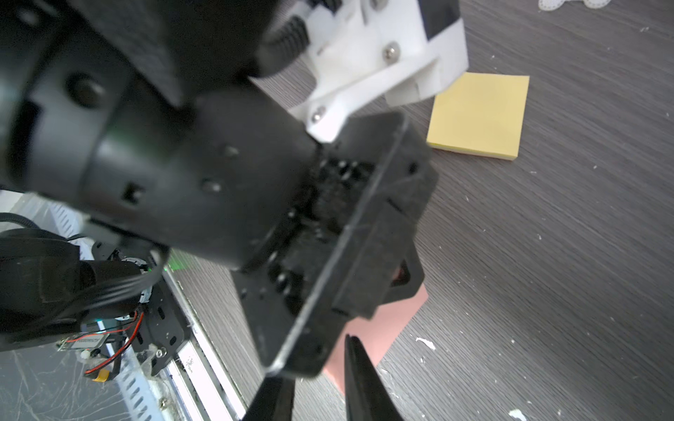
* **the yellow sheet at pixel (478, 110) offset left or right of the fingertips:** Right by 14.1 centimeters.
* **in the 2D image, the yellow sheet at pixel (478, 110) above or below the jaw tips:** Above.
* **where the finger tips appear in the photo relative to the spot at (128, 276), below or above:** Below.
